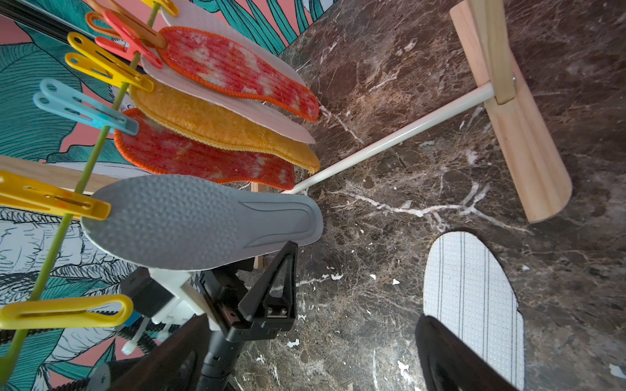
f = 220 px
Is the gripper more to the left than the red-orange mottled insole located at (159, 151) is? Write 1 for yes and 0 for no.
0
how much do i slide the jaws over and up or down so they're lined up on the fuzzy yellow insole located at (203, 121)
(Unit: millimetres) A rough figure will do. Number only. Count left and up as positive.
111, 56
Would the jaws have to travel up or down in the wrist-cam image to be aimed directly at the red-orange mottled insole located at (159, 151)?
up
Question for the scene: gripper goes 300 mm ahead in its facing direction — is the red-orange mottled insole located at (159, 151) still beyond it? Write 1 for yes and 0 for no.
0
